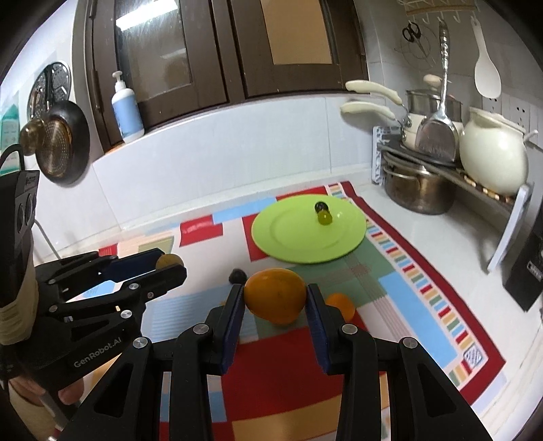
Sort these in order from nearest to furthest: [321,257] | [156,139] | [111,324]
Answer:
[111,324]
[321,257]
[156,139]

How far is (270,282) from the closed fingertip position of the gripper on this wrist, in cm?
2.3

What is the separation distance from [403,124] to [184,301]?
22.84 inches

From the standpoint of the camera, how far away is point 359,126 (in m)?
0.46

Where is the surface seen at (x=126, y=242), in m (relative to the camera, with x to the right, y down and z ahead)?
(-0.400, 0.026, 0.464)

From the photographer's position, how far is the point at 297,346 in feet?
0.74

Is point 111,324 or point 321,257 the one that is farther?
point 321,257

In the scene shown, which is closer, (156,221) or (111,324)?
(111,324)

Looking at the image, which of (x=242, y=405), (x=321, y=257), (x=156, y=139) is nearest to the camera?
(x=242, y=405)

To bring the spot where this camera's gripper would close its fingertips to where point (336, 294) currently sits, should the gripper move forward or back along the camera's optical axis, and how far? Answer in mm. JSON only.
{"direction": "forward", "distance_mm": 112}

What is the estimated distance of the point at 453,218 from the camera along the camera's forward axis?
36.1 cm

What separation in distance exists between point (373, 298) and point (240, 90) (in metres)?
0.52

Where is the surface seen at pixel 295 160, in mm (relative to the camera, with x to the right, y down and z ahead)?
(50, -176, 484)

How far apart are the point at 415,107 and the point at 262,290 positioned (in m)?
0.48

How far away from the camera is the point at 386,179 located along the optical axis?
0.47 meters

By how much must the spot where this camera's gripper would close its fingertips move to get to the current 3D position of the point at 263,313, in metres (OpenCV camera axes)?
(-0.007, 0.007, -0.021)

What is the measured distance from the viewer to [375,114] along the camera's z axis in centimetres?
44.5

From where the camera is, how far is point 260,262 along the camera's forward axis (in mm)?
358

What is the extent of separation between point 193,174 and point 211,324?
43.5 centimetres

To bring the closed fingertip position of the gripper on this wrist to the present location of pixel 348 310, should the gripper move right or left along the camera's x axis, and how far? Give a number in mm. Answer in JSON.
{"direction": "right", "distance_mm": 85}

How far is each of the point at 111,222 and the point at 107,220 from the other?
0.02 m

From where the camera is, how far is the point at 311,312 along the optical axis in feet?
0.32

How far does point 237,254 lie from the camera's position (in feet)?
1.26

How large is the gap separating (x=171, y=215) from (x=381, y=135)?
0.57 metres

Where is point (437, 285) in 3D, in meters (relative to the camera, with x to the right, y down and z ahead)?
(0.254, 0.082, 0.245)

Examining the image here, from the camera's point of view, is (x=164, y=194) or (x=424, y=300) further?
(x=164, y=194)

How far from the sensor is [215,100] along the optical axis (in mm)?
419
